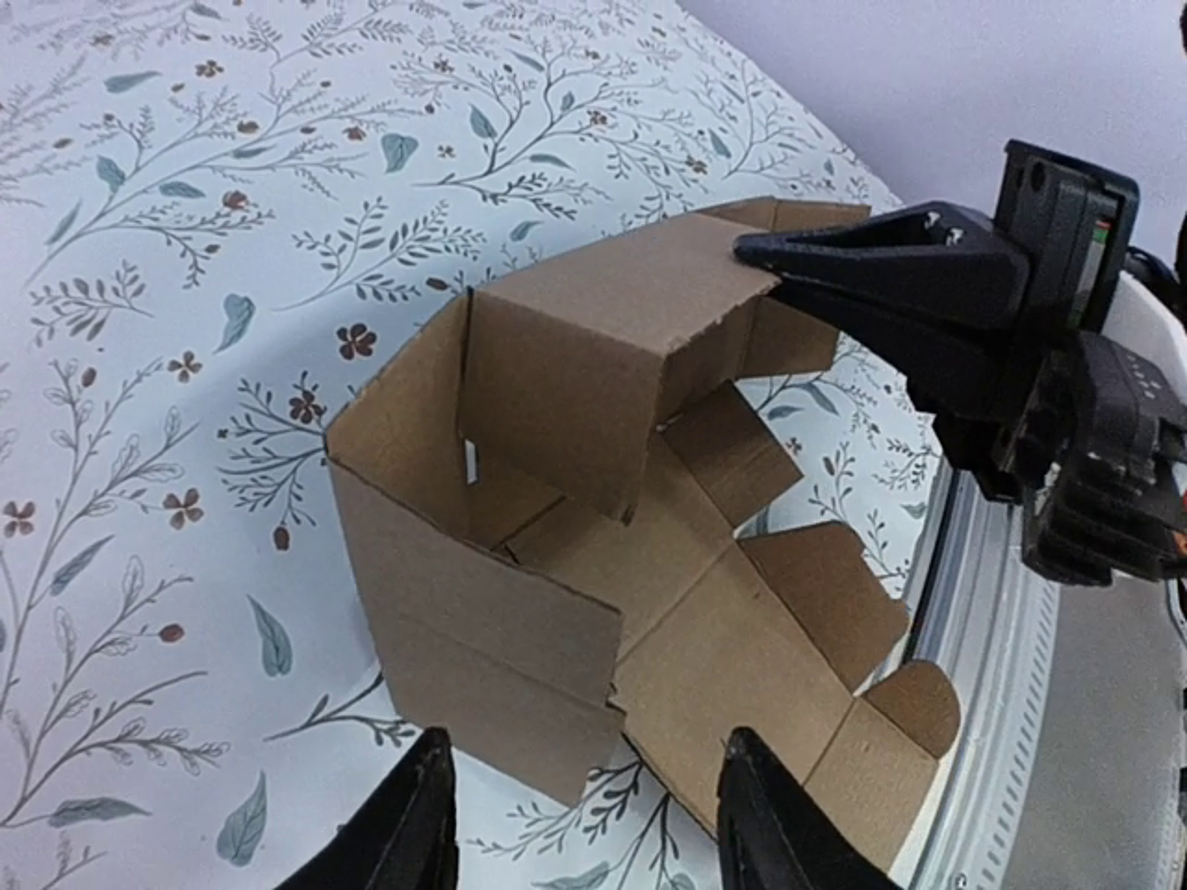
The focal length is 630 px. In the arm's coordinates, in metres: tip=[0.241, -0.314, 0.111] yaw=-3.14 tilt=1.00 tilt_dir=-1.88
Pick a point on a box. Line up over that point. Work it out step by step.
Box: at (603, 384)
Spot straight below the gripper: (437, 750)
Error right in the image ≈ 0.005 m
Error up in the image ≈ 0.076 m
Image right, in the arm's axes = (cos(yaw), sin(yaw)) = (cos(-3.14), sin(-3.14)) = (-1.000, -0.002)
Image up, in the arm's axes = (-sin(yaw), cos(yaw)) = (0.002, -1.000)
Move = error right × image right + error up × image up = 0.005 × (-1.000, -0.002) + 0.076 × (0.002, -1.000) = (-0.005, -0.076) m
New position = tip + move = (0.241, -0.314) + (-0.005, -0.076) = (0.236, -0.390) m
Distance to move = √((-0.005)² + (-0.076)²) = 0.076 m
Already lined up (within 0.02 m)? 0.076 ≥ 0.02, so no
